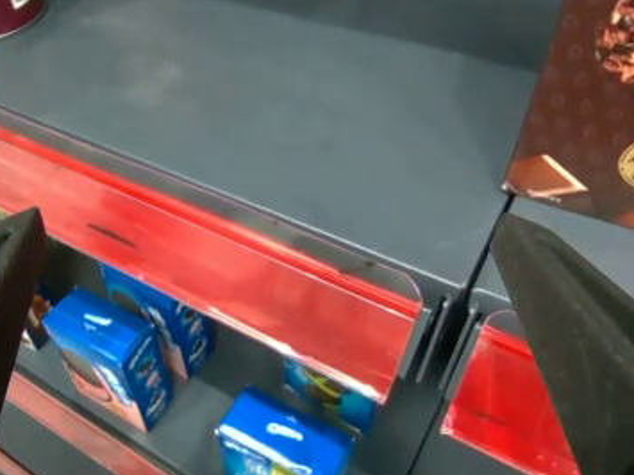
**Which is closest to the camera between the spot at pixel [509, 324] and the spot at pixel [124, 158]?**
the spot at pixel [509, 324]

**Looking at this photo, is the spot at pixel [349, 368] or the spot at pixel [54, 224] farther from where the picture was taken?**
the spot at pixel [54, 224]

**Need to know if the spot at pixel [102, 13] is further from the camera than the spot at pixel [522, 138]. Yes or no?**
yes

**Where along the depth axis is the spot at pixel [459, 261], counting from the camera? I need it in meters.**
0.203 m

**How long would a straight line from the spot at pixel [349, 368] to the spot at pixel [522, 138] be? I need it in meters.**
0.098 m

